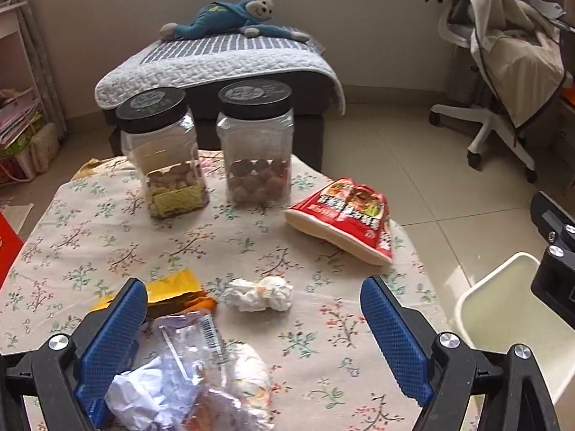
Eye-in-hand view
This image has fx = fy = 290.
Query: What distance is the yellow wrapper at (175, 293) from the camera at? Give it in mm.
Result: 291 mm
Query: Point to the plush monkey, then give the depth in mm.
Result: (222, 17), 760 mm
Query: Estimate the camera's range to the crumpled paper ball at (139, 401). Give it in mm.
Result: 172 mm
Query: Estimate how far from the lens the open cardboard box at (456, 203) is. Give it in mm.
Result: not in this picture
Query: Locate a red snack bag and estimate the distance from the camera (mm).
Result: (346, 216), 335 mm
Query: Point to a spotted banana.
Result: not visible
